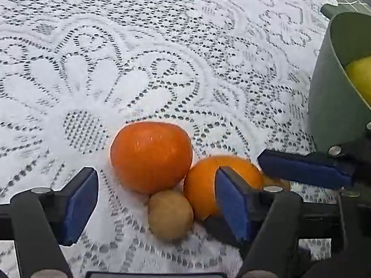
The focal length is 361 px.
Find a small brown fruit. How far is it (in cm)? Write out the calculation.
Position in the image: (171, 216)
Edges: (147, 219), (193, 213)
Size in the image = √((193 − 147)² + (219 − 213)²) = 46 px
Real size ≈ 2.5 cm
Distance from the camera = focal length × real size / size in the image = 361 × 2.5 / 46 = 19.6 cm
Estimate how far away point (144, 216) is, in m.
0.198
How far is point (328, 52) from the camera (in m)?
0.224
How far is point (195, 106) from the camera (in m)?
0.271
